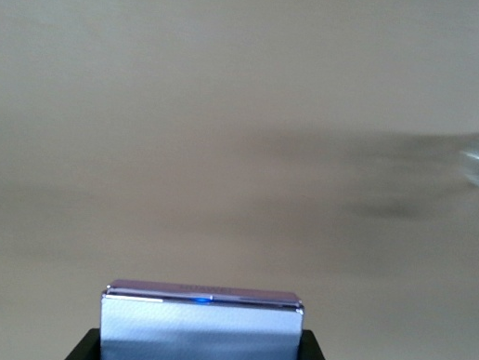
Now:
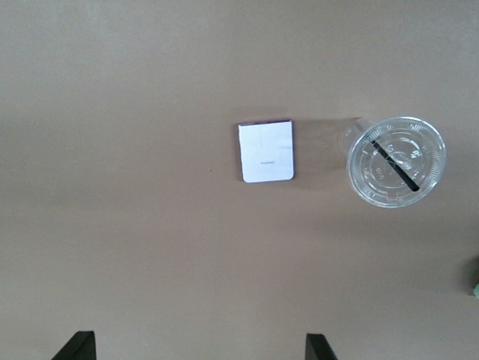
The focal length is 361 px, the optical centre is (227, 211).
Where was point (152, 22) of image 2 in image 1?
[252, 7]
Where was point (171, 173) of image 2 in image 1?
[259, 201]
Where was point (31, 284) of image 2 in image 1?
[65, 339]
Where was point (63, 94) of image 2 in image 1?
[122, 102]
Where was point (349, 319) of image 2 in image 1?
out of view
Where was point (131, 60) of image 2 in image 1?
[218, 57]
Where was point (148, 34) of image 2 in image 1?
[245, 23]
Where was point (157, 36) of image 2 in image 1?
[256, 26]
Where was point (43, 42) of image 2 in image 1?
[98, 33]
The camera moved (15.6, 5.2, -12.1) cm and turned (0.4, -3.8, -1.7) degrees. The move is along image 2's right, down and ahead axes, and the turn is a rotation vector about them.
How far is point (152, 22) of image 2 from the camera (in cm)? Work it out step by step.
In image 1: (252, 7)
Lens distortion: small
With the camera's turn undone = (252, 7) rotated by (-0.4, 3.8, 1.7) degrees = (282, 10)
Shift in x = 282 - 152 = 130 px
Pixels from centre = 282 - 227 = 55 px
Depth = (focal length * move right - pixels from centre * move ahead) / shift = (361 * 15.6 - 55 * (-12.1)) / 130 = (5631.6 - (-665.5)) / 130 = 6297.1 / 130 = 48.4 cm
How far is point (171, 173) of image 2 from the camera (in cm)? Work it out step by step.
In image 1: (259, 201)
Lens distortion: small
With the camera's turn undone = (259, 201) rotated by (-0.4, 3.8, 1.7) degrees = (284, 205)
Shift in x = 284 - 171 = 113 px
Pixels from centre = 284 - 227 = 57 px
Depth = (focal length * move right - pixels from centre * move ahead) / shift = (361 * 15.6 - 57 * (-12.1)) / 113 = (5631.6 - (-689.7)) / 113 = 6321.3 / 113 = 55.9 cm
